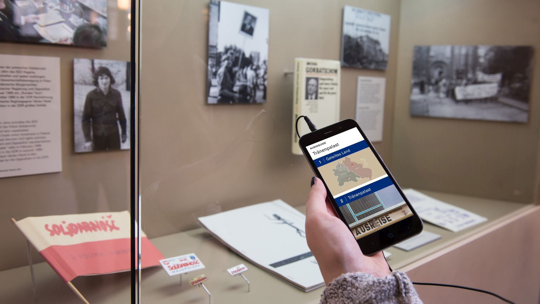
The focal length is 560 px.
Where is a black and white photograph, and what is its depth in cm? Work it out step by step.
Position in the image: (472, 82)
Edges: (411, 81), (530, 82)
Size in the image = √((530 − 411)² + (82 − 81)²) = 119 px
Real size ≈ 27.4 cm
Distance from the camera = focal length × real size ÷ size in the image = 560 × 27.4 ÷ 119 = 128.9 cm
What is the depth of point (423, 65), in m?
1.28
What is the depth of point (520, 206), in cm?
132.5
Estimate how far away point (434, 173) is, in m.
1.30
